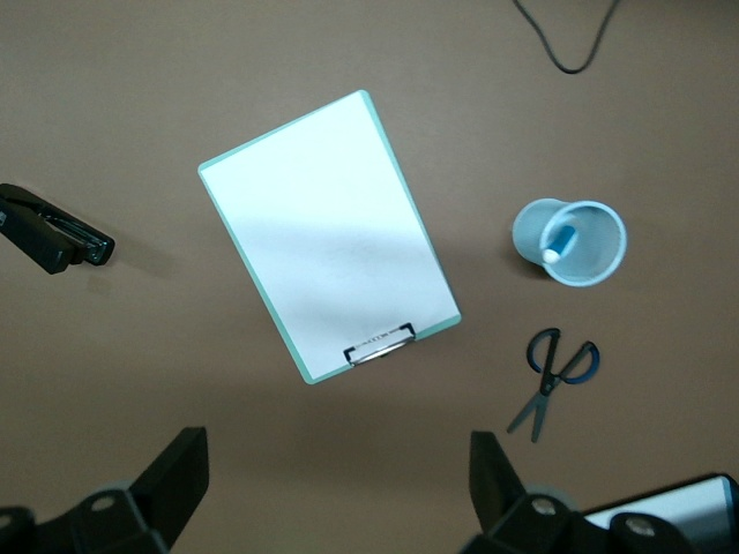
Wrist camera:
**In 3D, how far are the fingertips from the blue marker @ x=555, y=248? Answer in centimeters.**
Approx. 37.8 centimeters.

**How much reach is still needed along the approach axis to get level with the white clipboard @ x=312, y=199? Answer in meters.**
Approx. 0.395 meters.

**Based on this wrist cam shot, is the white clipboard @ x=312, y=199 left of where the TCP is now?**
Yes.

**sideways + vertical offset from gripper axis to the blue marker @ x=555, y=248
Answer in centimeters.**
20.7 centimeters to the right; 5.6 centimeters up.

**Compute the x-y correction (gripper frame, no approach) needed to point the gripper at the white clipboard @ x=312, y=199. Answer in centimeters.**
5.8 centimeters to the left; 11.2 centimeters up.

